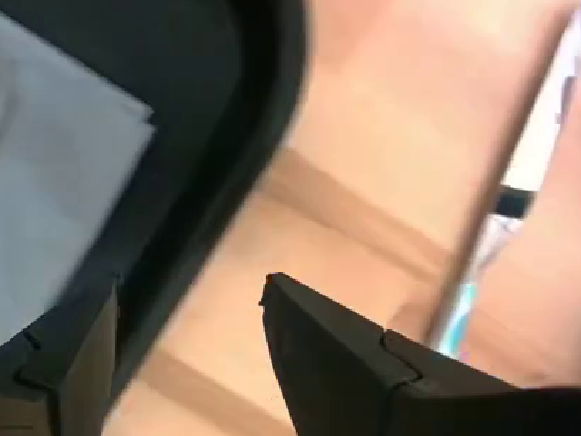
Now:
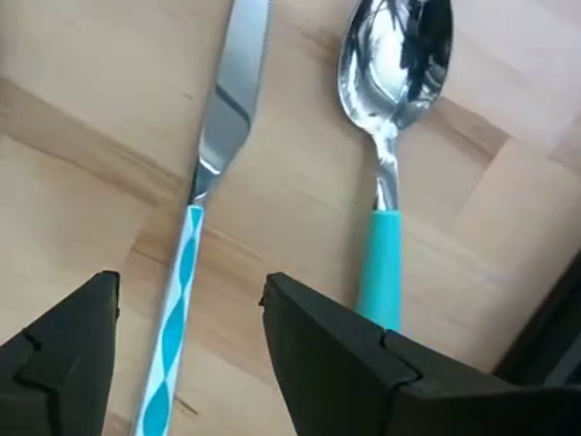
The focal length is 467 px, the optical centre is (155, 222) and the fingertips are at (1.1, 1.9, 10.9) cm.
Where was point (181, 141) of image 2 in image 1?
[460, 220]
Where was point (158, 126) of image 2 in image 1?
[438, 204]
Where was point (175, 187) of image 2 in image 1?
[448, 263]
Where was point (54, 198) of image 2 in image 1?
[325, 267]
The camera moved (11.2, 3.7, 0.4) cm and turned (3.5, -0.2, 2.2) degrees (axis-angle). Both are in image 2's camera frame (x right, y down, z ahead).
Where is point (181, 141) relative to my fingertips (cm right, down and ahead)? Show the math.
Same point in image 1: (460, 220)
Lens distortion: small
Corrected for the turn = (460, 220) rotated by (-3.5, 0.2, -2.2) degrees = (463, 237)
Shift in x = 463 - 181 = 282 px
Pixels from centre = 463 - 155 = 308 px
Depth = (focal length * move right - pixels from centre * move ahead) / shift = (467 * 11.2 - 308 * 0.4) / 282 = (5230.4 - 123.2) / 282 = 5107.2 / 282 = 18.1 cm
Right of the camera = (x - centre x) * depth / focal length = (181 - 155) * 18.1 / 467 = 1.0 cm
Down from the camera = (y - centre y) * depth / focal length = (141 - 222) * 18.1 / 467 = -3.1 cm
From the fingertips = (right, down, depth) - fingertips = (1.0, -3.1, 18.1) - (1.1, 1.9, 10.9) = (-0.1, -5.0, 7.2) cm
Between the fingers? no
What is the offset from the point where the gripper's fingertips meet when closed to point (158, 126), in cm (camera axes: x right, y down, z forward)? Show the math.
Same point in image 1: (438, 204)
Lens distortion: small
Corrected for the turn = (438, 204) rotated by (-3.5, 0.2, -2.2) degrees = (440, 222)
Shift in x = 440 - 158 = 282 px
Pixels from centre = 440 - 155 = 285 px
Depth = (focal length * move right - pixels from centre * move ahead) / shift = (467 * 11.2 - 285 * 0.4) / 282 = (5230.4 - 114) / 282 = 5116.4 / 282 = 18.1 cm
Right of the camera = (x - centre x) * depth / focal length = (158 - 155) * 18.1 / 467 = 0.1 cm
Down from the camera = (y - centre y) * depth / focal length = (126 - 222) * 18.1 / 467 = -3.7 cm
From the fingertips = (right, down, depth) - fingertips = (0.1, -3.7, 18.1) - (1.1, 1.9, 10.9) = (-1.0, -5.6, 7.2) cm
Between the fingers? no
